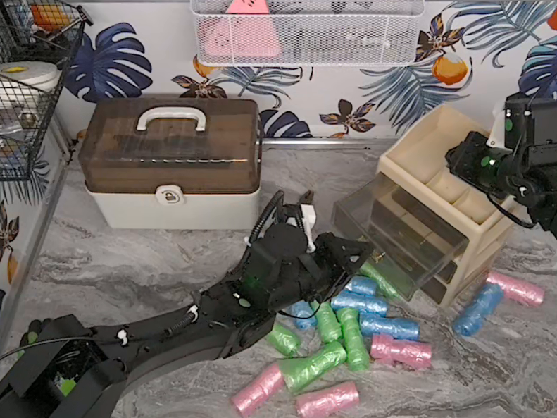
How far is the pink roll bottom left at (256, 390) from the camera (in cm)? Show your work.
Edge pixels: (233, 410), (280, 370)
Actual span ≈ 9.8 cm
Span in the image = √((280 - 233)² + (410 - 370)²) = 62 px
Focal length ≈ 530 px
Distance from the camera = focal length · actual span / span in the image = 530 · 9.8 / 62 = 83.8 cm
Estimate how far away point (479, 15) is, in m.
1.025
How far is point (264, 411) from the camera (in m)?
0.859
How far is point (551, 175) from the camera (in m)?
0.591
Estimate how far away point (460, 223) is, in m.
0.792
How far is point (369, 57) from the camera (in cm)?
93.2
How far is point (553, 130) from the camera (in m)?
0.625
